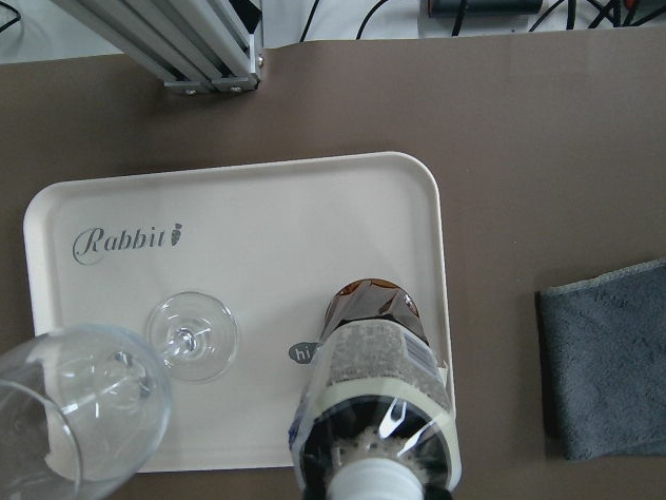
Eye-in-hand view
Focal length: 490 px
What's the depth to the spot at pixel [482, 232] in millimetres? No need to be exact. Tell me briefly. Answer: It's roughly 352 millimetres from the lens.
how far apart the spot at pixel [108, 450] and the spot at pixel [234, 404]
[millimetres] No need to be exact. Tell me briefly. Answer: It comes to 183 millimetres.
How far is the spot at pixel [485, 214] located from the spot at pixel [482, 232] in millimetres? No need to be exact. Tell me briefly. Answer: My estimate is 13 millimetres.
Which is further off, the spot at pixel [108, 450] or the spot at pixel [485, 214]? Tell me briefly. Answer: The spot at pixel [485, 214] is deeper.
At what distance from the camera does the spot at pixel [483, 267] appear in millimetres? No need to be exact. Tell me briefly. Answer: Approximately 353 millimetres.
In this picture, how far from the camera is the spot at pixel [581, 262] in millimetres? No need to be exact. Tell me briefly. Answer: Its depth is about 349 millimetres.
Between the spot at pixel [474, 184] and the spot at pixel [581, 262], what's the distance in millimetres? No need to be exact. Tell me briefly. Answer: approx 94 millimetres
